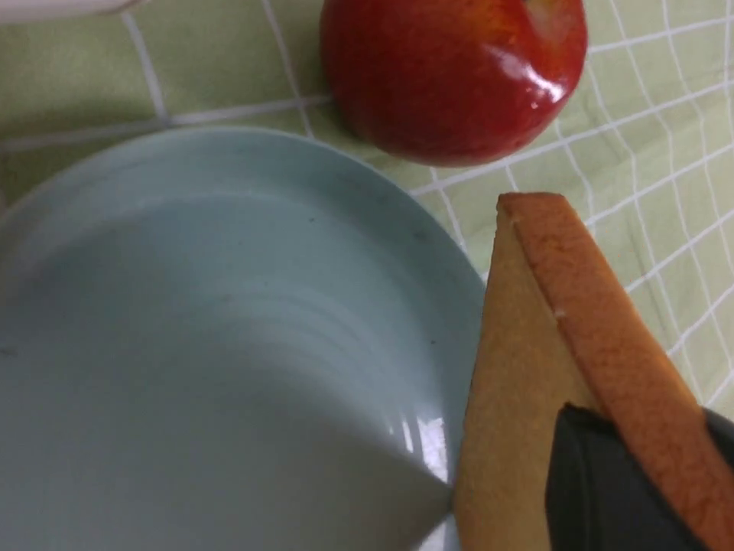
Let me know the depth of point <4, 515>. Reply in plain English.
Looking through the camera, point <4, 515> is about 13.4 cm away.
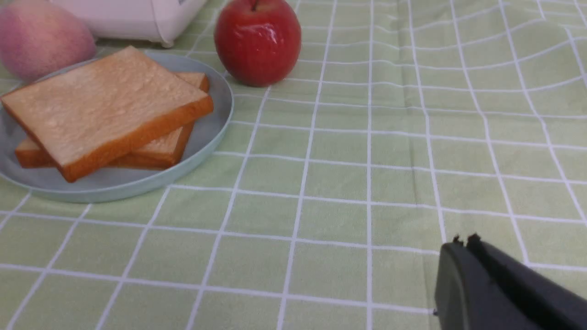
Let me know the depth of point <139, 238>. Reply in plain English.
Looking through the camera, point <139, 238> is about 26.7 cm away.
